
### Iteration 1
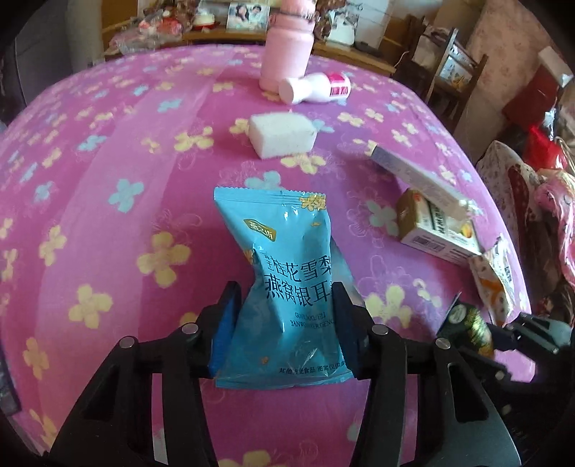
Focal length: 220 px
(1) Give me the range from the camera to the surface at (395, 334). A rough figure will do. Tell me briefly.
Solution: Maybe 7 cm.

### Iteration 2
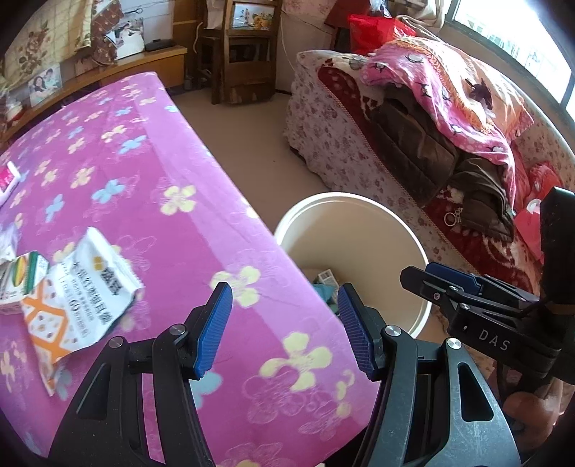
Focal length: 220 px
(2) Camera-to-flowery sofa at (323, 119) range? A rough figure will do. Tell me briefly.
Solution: 70 cm from the camera.
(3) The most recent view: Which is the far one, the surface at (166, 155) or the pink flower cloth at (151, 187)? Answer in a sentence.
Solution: I'd go with the surface at (166, 155).
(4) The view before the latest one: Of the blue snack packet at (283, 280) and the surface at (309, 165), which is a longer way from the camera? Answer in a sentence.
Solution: That would be the surface at (309, 165).
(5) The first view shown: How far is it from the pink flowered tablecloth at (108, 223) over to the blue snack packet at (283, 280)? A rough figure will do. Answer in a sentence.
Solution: It comes to 15 cm.
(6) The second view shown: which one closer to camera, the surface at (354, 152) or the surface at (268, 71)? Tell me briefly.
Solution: the surface at (354, 152)
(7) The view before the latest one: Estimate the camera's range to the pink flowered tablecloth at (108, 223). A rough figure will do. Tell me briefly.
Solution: Around 14 cm.
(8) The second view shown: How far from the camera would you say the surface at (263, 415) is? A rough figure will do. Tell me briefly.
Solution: Close to 11 cm.
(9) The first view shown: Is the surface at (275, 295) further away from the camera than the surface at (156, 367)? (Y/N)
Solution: Y
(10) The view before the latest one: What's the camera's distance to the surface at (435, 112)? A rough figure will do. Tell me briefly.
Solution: Looks like 104 cm.
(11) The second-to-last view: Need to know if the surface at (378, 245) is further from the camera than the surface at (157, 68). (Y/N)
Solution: N
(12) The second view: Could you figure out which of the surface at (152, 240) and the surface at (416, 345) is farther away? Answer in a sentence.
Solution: The surface at (152, 240) sits farther back.
